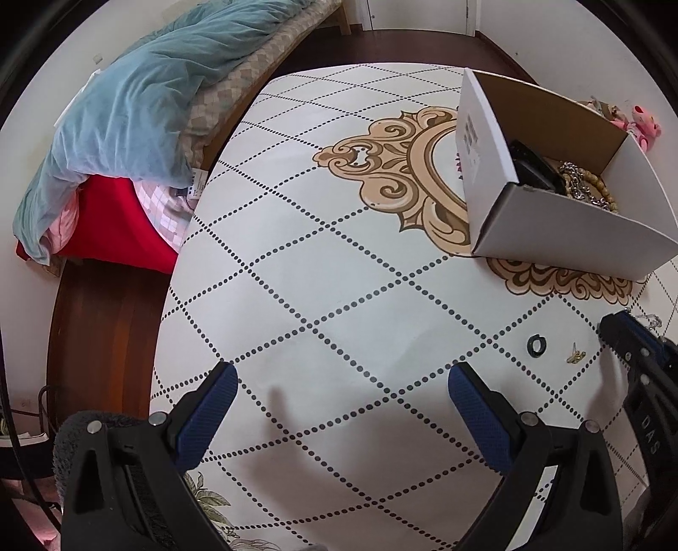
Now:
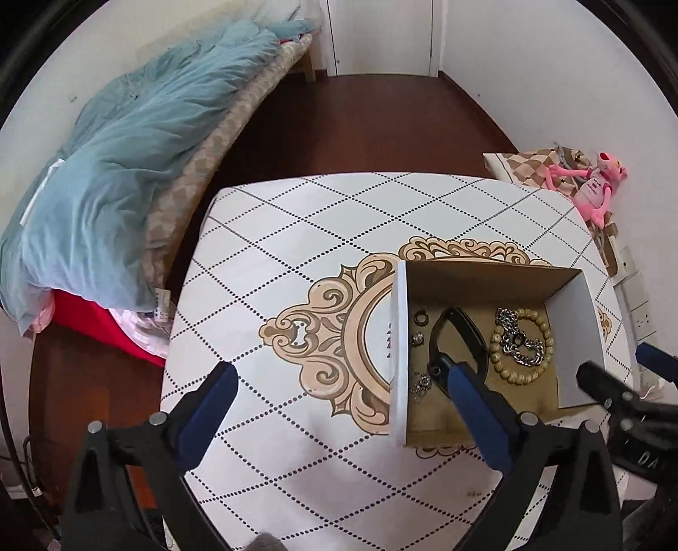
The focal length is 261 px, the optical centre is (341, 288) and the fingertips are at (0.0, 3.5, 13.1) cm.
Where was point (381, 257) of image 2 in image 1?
[440, 109]
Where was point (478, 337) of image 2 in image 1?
[550, 168]
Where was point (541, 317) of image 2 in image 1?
[601, 182]
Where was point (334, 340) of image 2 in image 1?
[400, 161]
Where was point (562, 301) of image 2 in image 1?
[617, 168]
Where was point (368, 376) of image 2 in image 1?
[441, 192]
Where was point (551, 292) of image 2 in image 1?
[607, 158]
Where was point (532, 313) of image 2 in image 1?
[592, 175]
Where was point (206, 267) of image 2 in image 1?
[255, 123]
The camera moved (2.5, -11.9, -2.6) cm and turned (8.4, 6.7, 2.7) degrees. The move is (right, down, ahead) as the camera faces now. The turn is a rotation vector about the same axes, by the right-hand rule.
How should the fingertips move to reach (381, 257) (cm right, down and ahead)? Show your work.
In image 1: (440, 109)
Lens distortion: too large to triangulate
Depth by eye ≈ 26.0 cm
Right of the camera = (x − centre x) × depth / focal length = (381 − 341) × 26.0 / 261 = 4.0 cm
Down from the camera = (y − centre y) × depth / focal length = (257 − 288) × 26.0 / 261 = -3.1 cm
Offset = (right, down, depth) − fingertips = (4.0, -3.1, 26.0) − (0.0, 3.5, 13.1) = (4.0, -6.6, 12.9) cm
Is that point where the fingertips would close? no
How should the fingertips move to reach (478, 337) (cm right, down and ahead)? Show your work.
In image 1: (550, 168)
Lens distortion: too large to triangulate
Depth by eye ≈ 19.5 cm
Right of the camera ≈ 11.5 cm
Down from the camera ≈ 4.1 cm
Offset = (right, down, depth) − fingertips = (11.5, 4.1, 19.5) − (0.0, 3.5, 13.1) = (11.5, 0.6, 6.4) cm
Is that point where the fingertips would close? no
